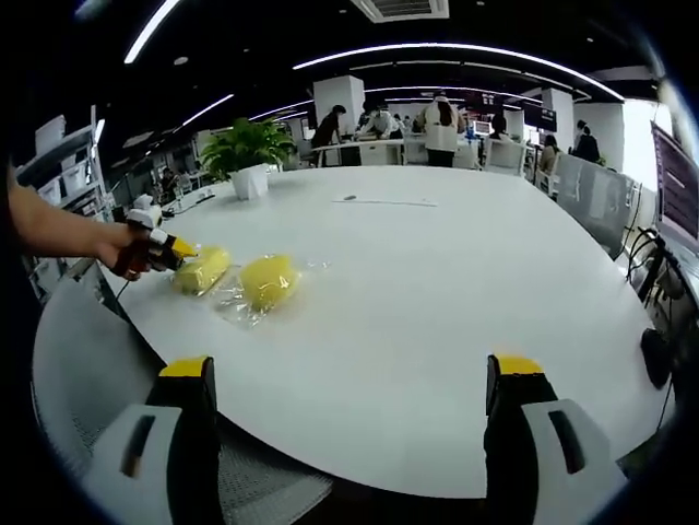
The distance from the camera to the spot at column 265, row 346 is 23.1cm.
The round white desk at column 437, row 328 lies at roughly 22.8cm from the camera.
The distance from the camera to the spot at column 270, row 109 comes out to 489.7cm.
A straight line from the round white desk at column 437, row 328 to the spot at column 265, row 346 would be 18.9cm long.
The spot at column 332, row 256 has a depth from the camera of 38.8cm.
